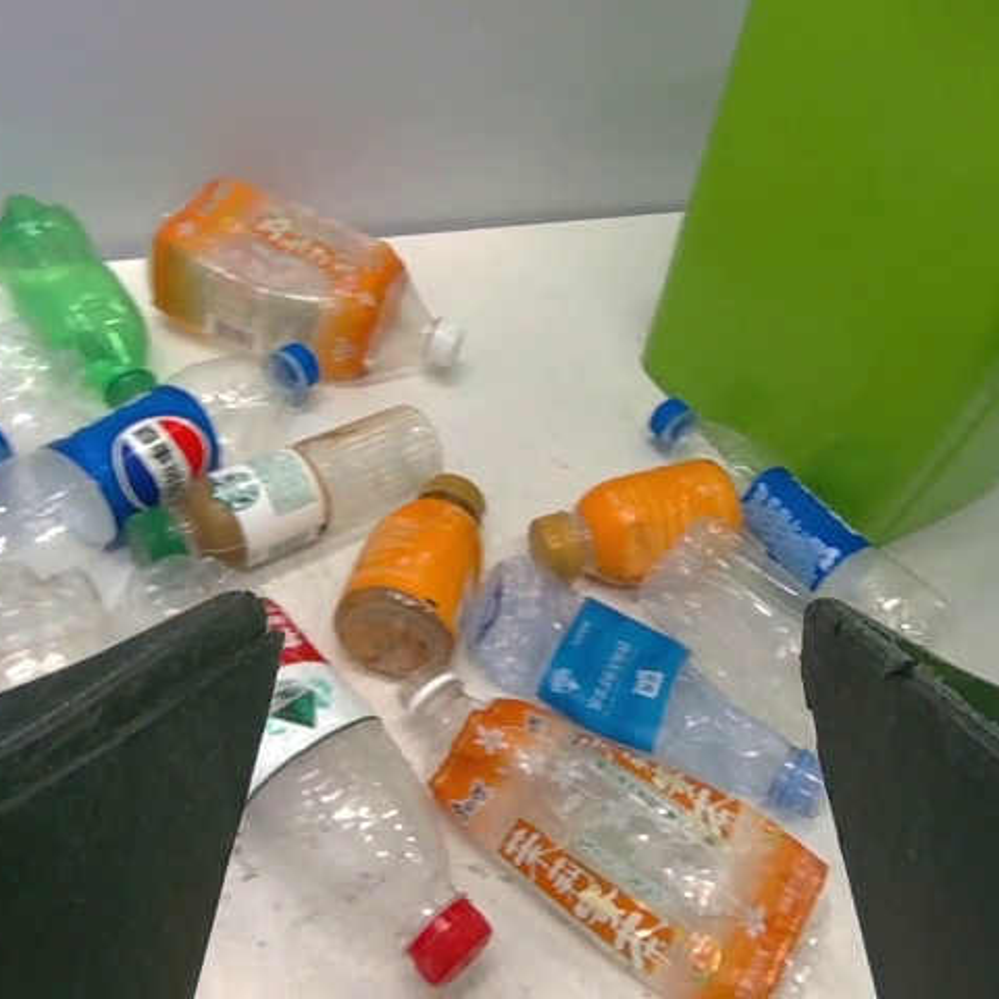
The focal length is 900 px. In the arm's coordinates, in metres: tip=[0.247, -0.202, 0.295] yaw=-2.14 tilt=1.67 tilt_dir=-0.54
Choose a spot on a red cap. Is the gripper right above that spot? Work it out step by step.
Red cap: at (448, 945)
Going straight down, the gripper lands: below the image
Gap right in the image ≈ 0.024 m
Gap up in the image ≈ 0.032 m
Image right, in the arm's axes = (cos(yaw), sin(yaw)) = (cos(-2.14), sin(-2.14)) = (-0.539, -0.842)
Image up, in the arm's axes = (-sin(yaw), cos(yaw)) = (0.842, -0.539)
Move = gap right × image right + gap up × image up = 0.024 × (-0.539, -0.842) + 0.032 × (0.842, -0.539) = (0.014, -0.037) m
New position = tip + move = (0.247, -0.202) + (0.014, -0.037) = (0.261, -0.239) m
Length of the move = √(0.014² + (-0.037)²) = 0.040 m
Lined up (within 0.02 m)? 0.040 ≥ 0.02, so no
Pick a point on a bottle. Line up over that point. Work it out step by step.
Bottle: at (417, 567)
Going straight down, the gripper lands: below the image
Gap right in the image ≈ -0.013 m
Gap up in the image ≈ 0.195 m
Image right, in the arm's axes = (cos(yaw), sin(yaw)) = (cos(-2.14), sin(-2.14)) = (-0.539, -0.842)
Image up, in the arm's axes = (-sin(yaw), cos(yaw)) = (0.842, -0.539)
Move = gap right × image right + gap up × image up = -0.013 × (-0.539, -0.842) + 0.195 × (0.842, -0.539) = (0.171, -0.094) m
New position = tip + move = (0.247, -0.202) + (0.171, -0.094) = (0.418, -0.296) m
Length of the move = √(0.171² + (-0.094)²) = 0.195 m
Lined up already (within 0.02 m)? 0.195 ≥ 0.02, so no
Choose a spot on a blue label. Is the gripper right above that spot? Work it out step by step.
Blue label: at (621, 660)
Going straight down, the gripper lands: below the image
Gap right in the image ≈ 0.098 m
Gap up in the image ≈ 0.181 m
Image right, in the arm's axes = (cos(yaw), sin(yaw)) = (cos(-2.14), sin(-2.14)) = (-0.539, -0.842)
Image up, in the arm's axes = (-sin(yaw), cos(yaw)) = (0.842, -0.539)
Move = gap right × image right + gap up × image up = 0.098 × (-0.539, -0.842) + 0.181 × (0.842, -0.539) = (0.100, -0.180) m
New position = tip + move = (0.247, -0.202) + (0.100, -0.180) = (0.347, -0.382) m
Length of the move = √(0.100² + (-0.180)²) = 0.206 m
Lined up (within 0.02 m)? 0.206 ≥ 0.02, so no
